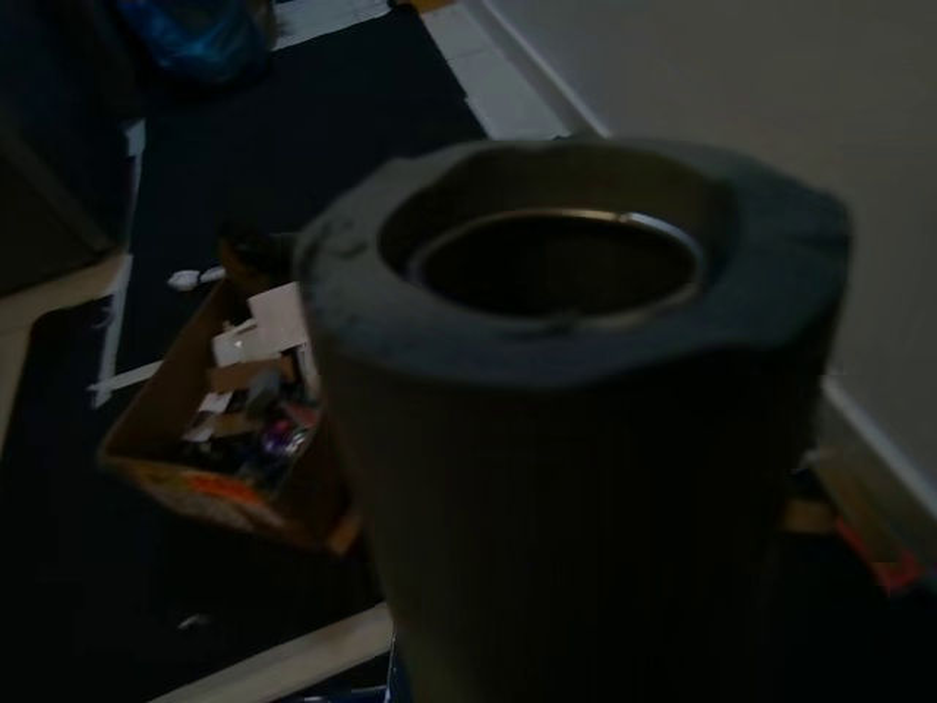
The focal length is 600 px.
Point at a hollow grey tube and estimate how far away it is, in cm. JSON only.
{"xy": [571, 337], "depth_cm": 6.0}
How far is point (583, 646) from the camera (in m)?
0.071
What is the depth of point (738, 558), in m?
0.070
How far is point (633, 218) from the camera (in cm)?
8.3
